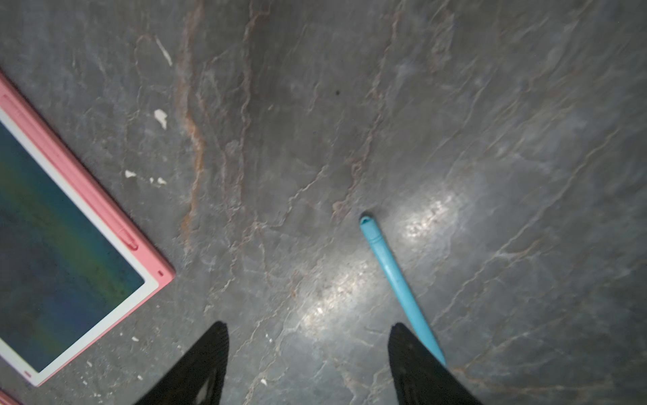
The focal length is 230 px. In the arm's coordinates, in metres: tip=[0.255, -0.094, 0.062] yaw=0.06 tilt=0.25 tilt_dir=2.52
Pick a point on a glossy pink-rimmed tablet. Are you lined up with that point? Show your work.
Glossy pink-rimmed tablet: pixel (82, 267)
Going straight down, the gripper lands at: (332, 260)
Error right in the image ≈ -0.207 m
Error up in the image ≈ -0.029 m
Image right, in the arm's axes = (cos(yaw), sin(yaw)) = (cos(0.06), sin(0.06)) = (0.998, 0.060)
Image up, in the arm's axes = (-sin(yaw), cos(yaw)) = (-0.060, 0.998)
Move = error right · image right + error up · image up = -0.207 · (0.998, 0.060) + (-0.029) · (-0.060, 0.998) = (-0.205, -0.041) m
New position = tip + move = (0.255, -0.094) + (-0.205, -0.041) = (0.050, -0.135) m
Distance to move = √((-0.205)² + (-0.041)²) = 0.209 m
Lined up (within 0.02 m)? 0.209 ≥ 0.02, so no
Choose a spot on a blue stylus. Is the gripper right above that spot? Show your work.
Blue stylus: pixel (369, 226)
Going straight down, the gripper lands at: (332, 260)
Error right in the image ≈ 0.022 m
Error up in the image ≈ 0.025 m
Image right, in the arm's axes = (cos(yaw), sin(yaw)) = (cos(0.06), sin(0.06)) = (0.998, 0.060)
Image up, in the arm's axes = (-sin(yaw), cos(yaw)) = (-0.060, 0.998)
Move = error right · image right + error up · image up = 0.022 · (0.998, 0.060) + 0.025 · (-0.060, 0.998) = (0.020, 0.026) m
New position = tip + move = (0.255, -0.094) + (0.020, 0.026) = (0.275, -0.068) m
Distance to move = √(0.020² + 0.026²) = 0.033 m
Lined up (within 0.02 m)? 0.033 ≥ 0.02, so no
